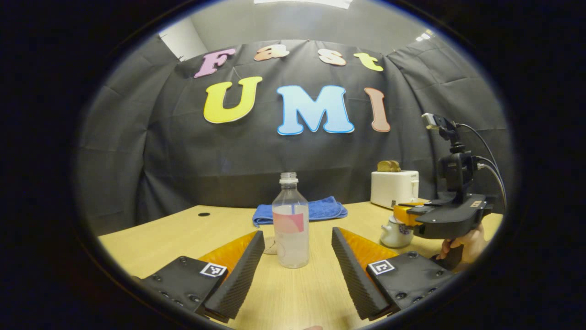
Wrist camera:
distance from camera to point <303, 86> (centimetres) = 66.3
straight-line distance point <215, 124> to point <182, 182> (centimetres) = 40.9
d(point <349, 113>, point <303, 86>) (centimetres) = 29.0
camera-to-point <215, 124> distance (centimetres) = 64.5
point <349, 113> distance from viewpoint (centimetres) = 67.4
